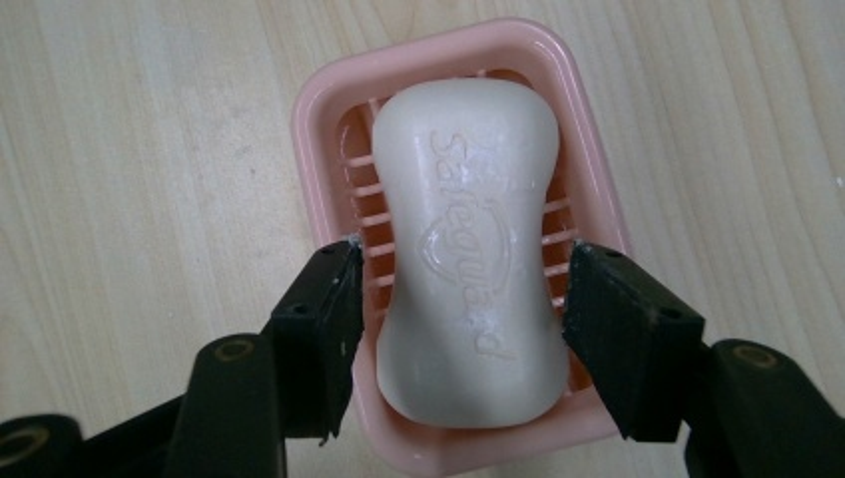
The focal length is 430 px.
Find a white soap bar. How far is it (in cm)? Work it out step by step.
Position in the image: (473, 365)
Edges: (467, 80), (473, 426)
Size in pixels = √((473 - 467)² + (426 - 80)²) = 346 px
Physical size ≈ 8.8 cm
Distance = focal length · physical size / size in pixels = 430 · 8.8 / 346 = 10.9 cm
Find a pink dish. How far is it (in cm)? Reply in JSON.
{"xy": [505, 48], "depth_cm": 12.1}
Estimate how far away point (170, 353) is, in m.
0.15
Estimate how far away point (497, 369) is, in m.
0.10
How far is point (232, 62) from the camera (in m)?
0.16
